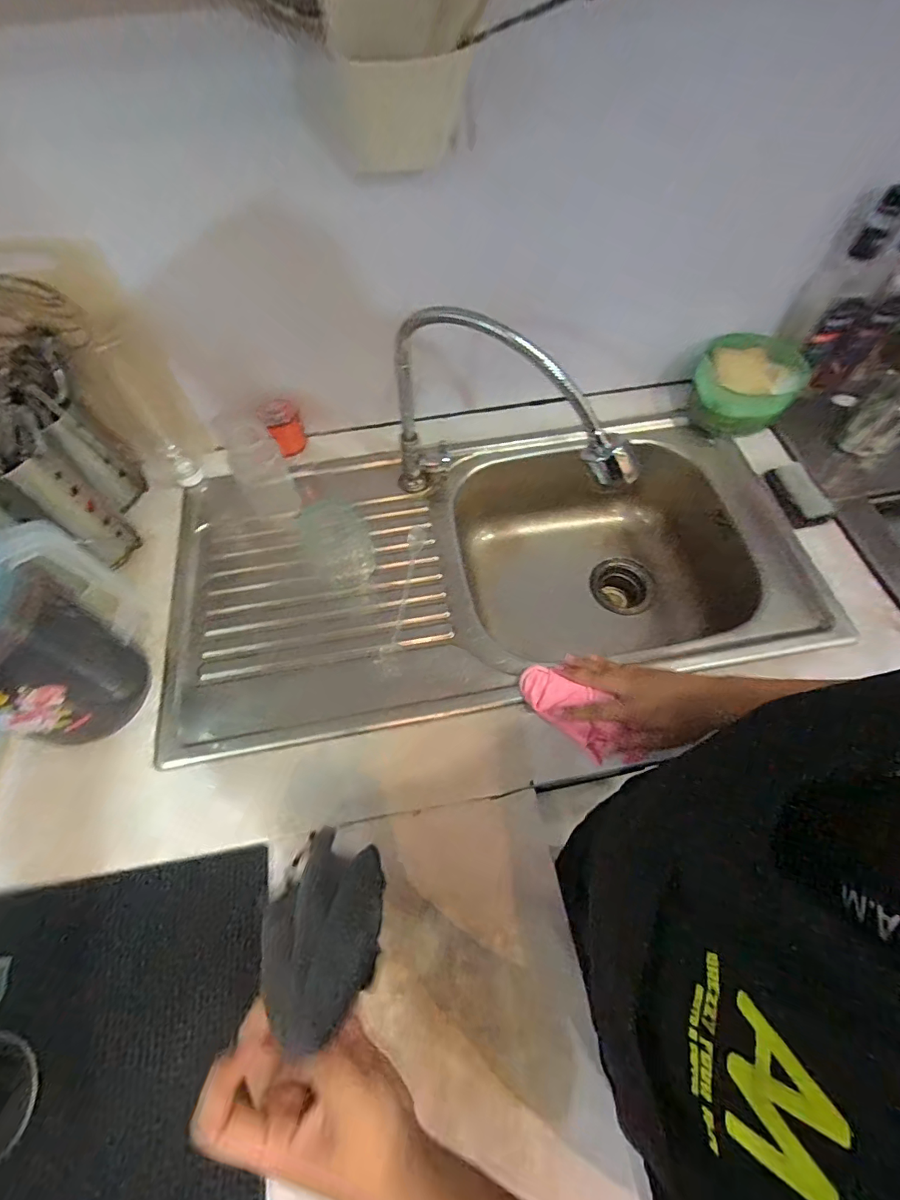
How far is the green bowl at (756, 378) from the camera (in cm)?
75.4
